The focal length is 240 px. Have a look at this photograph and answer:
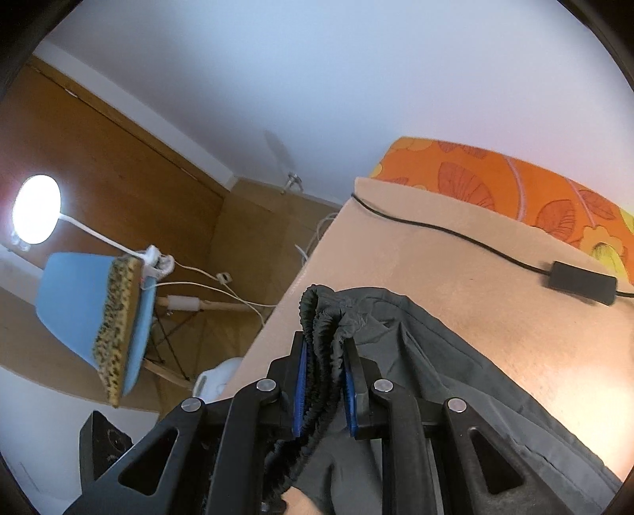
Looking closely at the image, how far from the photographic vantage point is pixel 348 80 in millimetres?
236

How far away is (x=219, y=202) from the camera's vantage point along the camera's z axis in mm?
1264

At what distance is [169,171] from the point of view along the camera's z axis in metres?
1.002

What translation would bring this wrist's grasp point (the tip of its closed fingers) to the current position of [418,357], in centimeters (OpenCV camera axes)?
(6.7, 2.1, 2.4)

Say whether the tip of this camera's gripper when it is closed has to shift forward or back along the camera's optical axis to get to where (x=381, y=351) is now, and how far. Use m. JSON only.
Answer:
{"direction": "forward", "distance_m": 0.036}

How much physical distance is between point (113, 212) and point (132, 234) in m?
0.146

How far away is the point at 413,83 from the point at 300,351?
0.270 metres

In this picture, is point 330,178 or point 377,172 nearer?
point 377,172

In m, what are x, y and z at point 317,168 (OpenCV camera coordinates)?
(-0.005, -0.267, 0.579)

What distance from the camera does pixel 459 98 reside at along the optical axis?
0.166 metres

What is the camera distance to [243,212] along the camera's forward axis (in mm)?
1128

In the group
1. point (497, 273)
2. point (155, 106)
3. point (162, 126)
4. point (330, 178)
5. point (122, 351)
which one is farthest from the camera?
point (162, 126)

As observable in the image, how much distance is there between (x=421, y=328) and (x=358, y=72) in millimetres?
282

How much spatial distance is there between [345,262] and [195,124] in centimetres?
90.8

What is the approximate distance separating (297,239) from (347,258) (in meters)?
0.601

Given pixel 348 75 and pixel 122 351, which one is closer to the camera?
pixel 348 75

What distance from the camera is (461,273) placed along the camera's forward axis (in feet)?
0.619

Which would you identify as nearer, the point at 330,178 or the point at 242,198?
the point at 330,178

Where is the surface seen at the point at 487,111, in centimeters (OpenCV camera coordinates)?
(16.2, -15.7, 15.5)

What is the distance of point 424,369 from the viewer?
0.146 meters

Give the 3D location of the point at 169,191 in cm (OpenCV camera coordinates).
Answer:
(-75.3, -42.0, 102.3)

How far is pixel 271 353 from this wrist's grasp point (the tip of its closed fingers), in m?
0.167

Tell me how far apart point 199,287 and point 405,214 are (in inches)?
43.53

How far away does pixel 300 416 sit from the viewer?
6.9 cm

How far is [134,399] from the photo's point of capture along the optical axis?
3.023 ft

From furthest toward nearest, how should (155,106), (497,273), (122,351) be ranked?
(155,106) > (122,351) > (497,273)

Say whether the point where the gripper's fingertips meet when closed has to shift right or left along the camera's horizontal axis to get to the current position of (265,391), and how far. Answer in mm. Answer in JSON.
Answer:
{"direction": "left", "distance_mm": 19}
